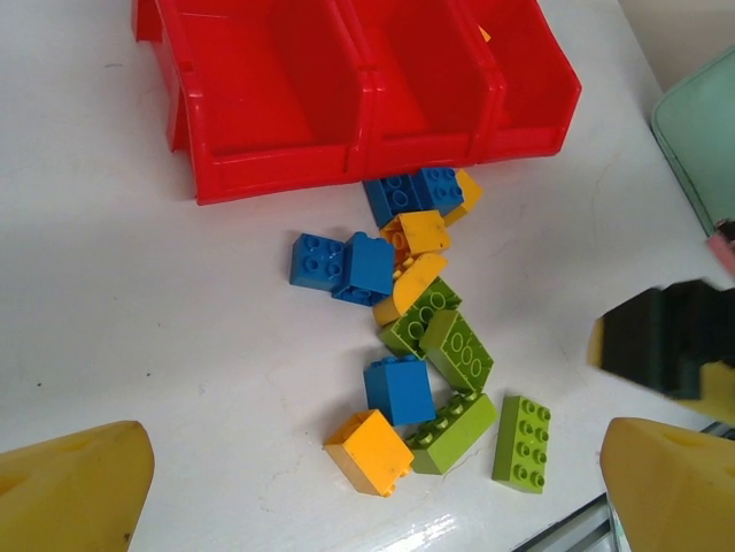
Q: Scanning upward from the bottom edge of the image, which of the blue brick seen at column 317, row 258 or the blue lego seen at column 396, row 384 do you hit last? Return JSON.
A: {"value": "the blue brick"}
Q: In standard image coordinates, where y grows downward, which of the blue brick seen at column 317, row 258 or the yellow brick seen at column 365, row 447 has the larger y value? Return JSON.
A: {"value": "the yellow brick"}
